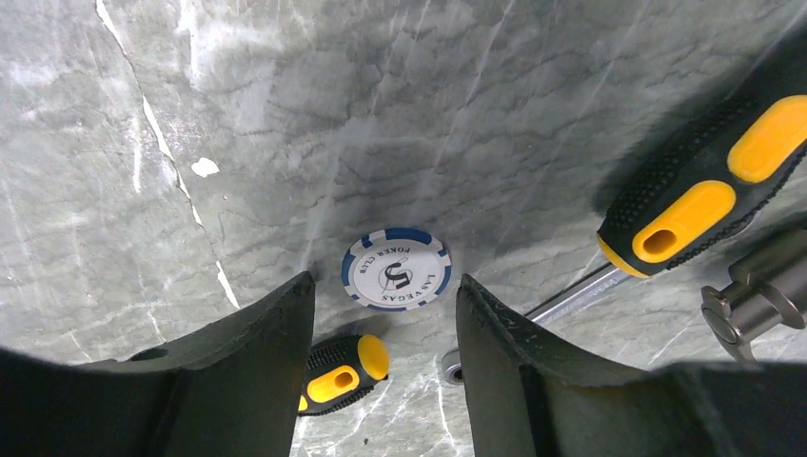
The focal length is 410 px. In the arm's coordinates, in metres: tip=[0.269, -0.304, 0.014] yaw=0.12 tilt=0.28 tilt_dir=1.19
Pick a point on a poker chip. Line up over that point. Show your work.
Poker chip: pixel (396, 264)
Where the gripper would land: (385, 275)
Offset right in the image ≈ 0.005 m
Offset up in the image ≈ 0.004 m
Image right, in the arm's axes = (cos(yaw), sin(yaw)) = (cos(0.12), sin(0.12)) = (0.993, 0.120)
Image up, in the arm's axes = (-sin(yaw), cos(yaw)) = (-0.120, 0.993)
Move = offset right * image right + offset up * image up = 0.005 * (0.993, 0.120) + 0.004 * (-0.120, 0.993) = (0.004, 0.005) m
Goal = tip + move = (0.269, -0.304) + (0.004, 0.005) = (0.273, -0.299) m
Distance to move = sqrt(0.004^2 + 0.005^2) = 0.006 m
Lined up before the move (within 0.02 m)? 0.006 < 0.02, so yes
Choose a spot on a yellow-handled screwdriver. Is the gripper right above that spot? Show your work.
Yellow-handled screwdriver: pixel (348, 359)
Where the gripper would land: (385, 275)
Offset right in the image ≈ -0.016 m
Offset up in the image ≈ -0.028 m
Image right, in the arm's axes = (cos(yaw), sin(yaw)) = (cos(0.12), sin(0.12)) = (0.993, 0.120)
Image up, in the arm's axes = (-sin(yaw), cos(yaw)) = (-0.120, 0.993)
Move = offset right * image right + offset up * image up = -0.016 * (0.993, 0.120) + (-0.028) * (-0.120, 0.993) = (-0.013, -0.030) m
Goal = tip + move = (0.269, -0.304) + (-0.013, -0.030) = (0.256, -0.334) m
Distance to move = sqrt((-0.013)^2 + (-0.030)^2) = 0.033 m
Lined up (within 0.02 m)? 0.033 >= 0.02, so no
